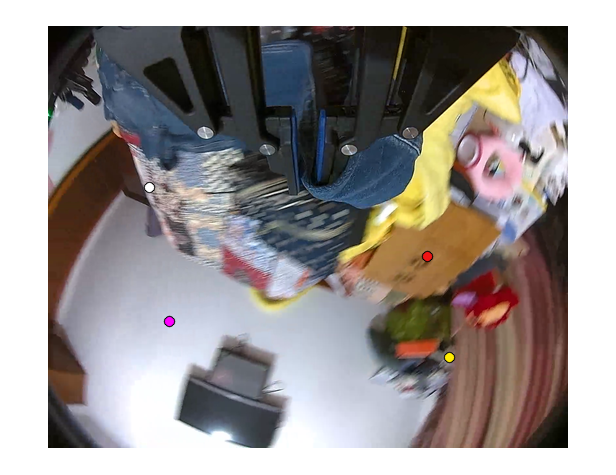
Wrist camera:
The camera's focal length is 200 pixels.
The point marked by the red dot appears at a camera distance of 57.4 cm.
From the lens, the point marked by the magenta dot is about 117.0 cm away.
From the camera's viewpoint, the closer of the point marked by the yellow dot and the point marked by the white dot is the point marked by the white dot.
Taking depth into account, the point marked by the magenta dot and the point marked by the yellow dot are 218.0 cm apart.
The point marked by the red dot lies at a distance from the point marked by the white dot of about 107.8 cm.
